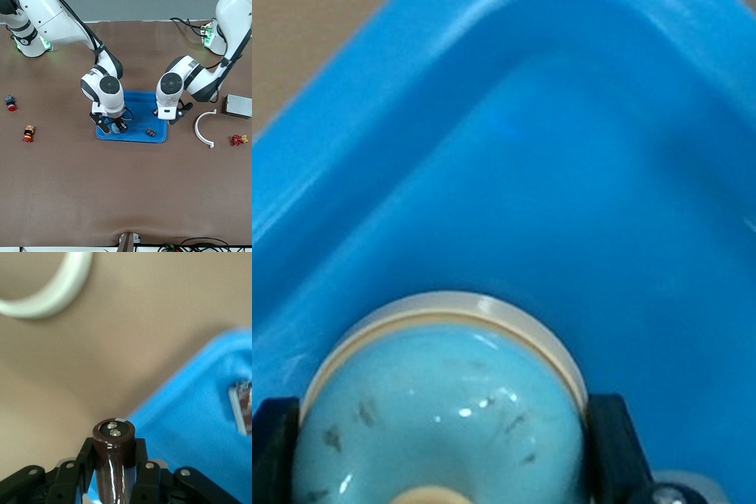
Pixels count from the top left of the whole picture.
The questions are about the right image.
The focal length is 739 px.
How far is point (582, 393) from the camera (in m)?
0.152
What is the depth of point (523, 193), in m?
0.164
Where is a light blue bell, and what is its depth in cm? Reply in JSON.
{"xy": [443, 470], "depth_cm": 12.6}
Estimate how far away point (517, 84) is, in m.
0.160
